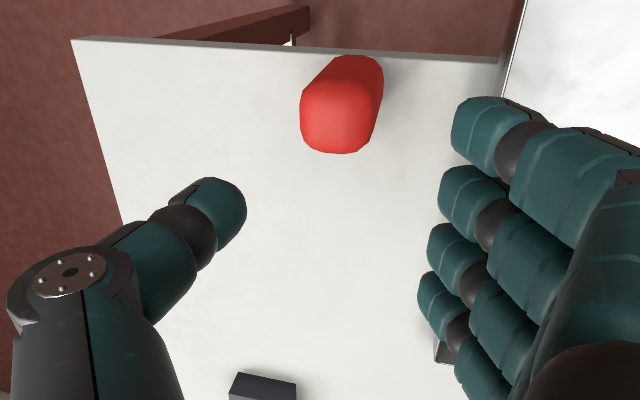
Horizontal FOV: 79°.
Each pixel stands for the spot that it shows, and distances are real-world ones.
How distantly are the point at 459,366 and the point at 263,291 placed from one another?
46.1cm

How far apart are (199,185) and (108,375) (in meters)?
0.09

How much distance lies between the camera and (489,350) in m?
0.14

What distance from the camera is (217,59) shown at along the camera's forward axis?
426 mm

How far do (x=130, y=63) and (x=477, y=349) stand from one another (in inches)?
18.25

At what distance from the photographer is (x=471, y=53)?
1134mm

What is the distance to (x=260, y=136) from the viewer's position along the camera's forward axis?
0.46 meters

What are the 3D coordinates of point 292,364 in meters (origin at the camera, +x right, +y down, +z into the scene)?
(-0.047, 0.280, 0.663)

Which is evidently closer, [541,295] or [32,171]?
[541,295]

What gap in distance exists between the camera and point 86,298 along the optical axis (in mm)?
101

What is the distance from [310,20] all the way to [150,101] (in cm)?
85.0

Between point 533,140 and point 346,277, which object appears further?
point 346,277

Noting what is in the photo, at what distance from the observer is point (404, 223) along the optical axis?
478 mm

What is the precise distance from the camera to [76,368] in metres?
0.08

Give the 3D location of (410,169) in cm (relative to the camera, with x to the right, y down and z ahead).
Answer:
(10.3, -3.5, 44.2)

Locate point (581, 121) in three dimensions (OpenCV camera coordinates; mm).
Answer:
(253, -76, 376)

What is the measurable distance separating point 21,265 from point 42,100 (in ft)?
3.51

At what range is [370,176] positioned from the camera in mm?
456

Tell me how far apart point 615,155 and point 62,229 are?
2.24 m

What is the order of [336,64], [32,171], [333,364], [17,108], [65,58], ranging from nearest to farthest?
[336,64] < [333,364] < [65,58] < [17,108] < [32,171]

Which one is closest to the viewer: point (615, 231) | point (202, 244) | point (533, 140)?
point (615, 231)

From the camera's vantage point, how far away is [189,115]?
0.47 m

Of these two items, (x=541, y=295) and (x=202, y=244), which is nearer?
(x=541, y=295)
